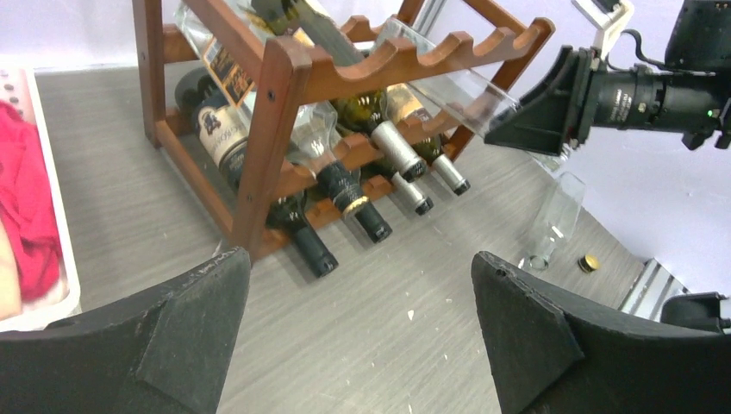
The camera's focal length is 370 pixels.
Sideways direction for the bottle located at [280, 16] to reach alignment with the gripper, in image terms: right.
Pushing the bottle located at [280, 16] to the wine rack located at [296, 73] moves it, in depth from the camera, closer
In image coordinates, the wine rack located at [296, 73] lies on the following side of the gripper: left.
